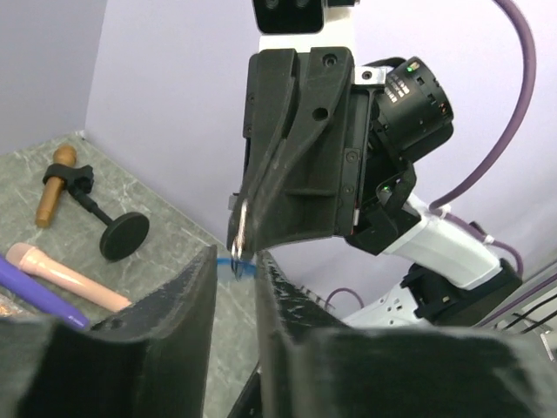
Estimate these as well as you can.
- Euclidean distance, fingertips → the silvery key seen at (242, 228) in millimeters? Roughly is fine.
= 12
